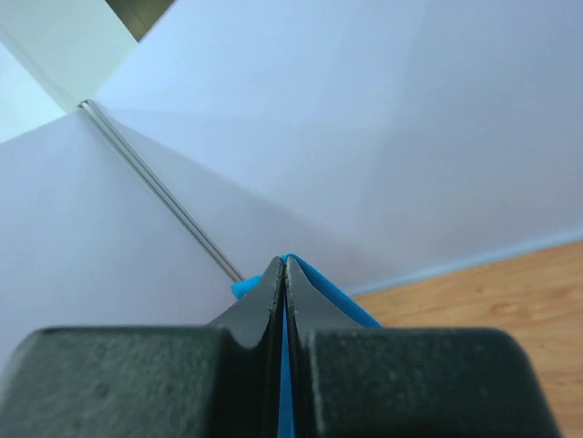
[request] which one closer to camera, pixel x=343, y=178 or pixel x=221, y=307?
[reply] Closer: pixel x=343, y=178
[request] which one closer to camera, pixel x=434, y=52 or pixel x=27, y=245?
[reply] Closer: pixel x=434, y=52
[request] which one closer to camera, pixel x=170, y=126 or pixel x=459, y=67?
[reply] Closer: pixel x=459, y=67
